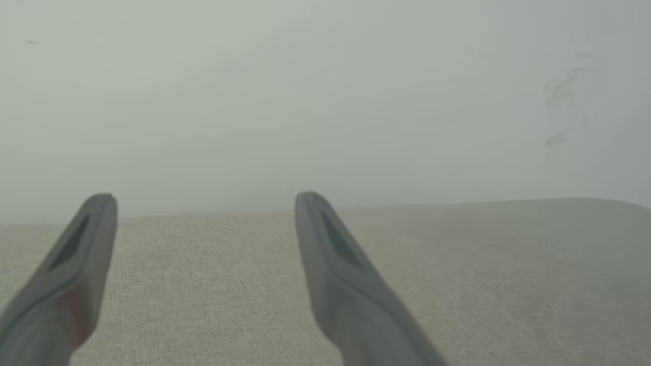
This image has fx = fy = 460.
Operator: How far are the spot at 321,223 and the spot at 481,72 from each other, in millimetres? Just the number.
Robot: 744
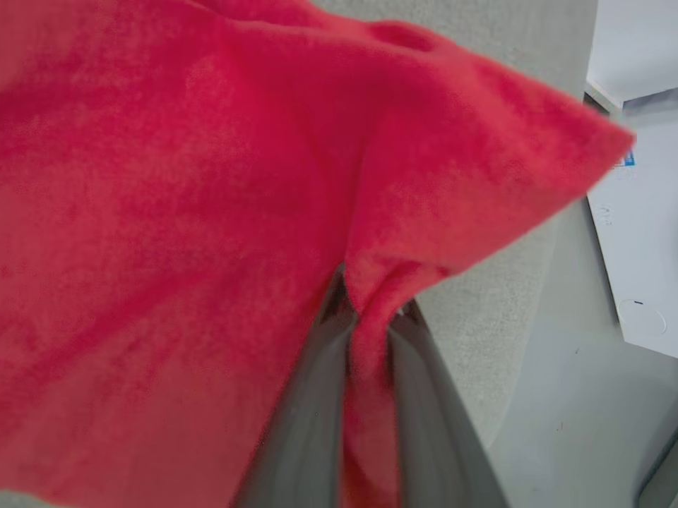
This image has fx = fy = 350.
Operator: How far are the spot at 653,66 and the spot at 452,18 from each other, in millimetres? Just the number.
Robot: 695
